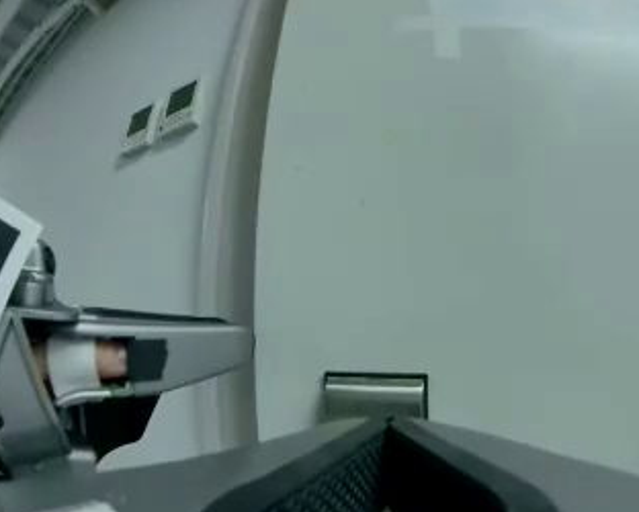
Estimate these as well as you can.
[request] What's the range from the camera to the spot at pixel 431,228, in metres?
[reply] Approximately 0.191 m.
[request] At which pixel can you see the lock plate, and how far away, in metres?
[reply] 371,394, 0.186 m
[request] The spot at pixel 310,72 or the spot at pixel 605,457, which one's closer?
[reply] The spot at pixel 605,457.
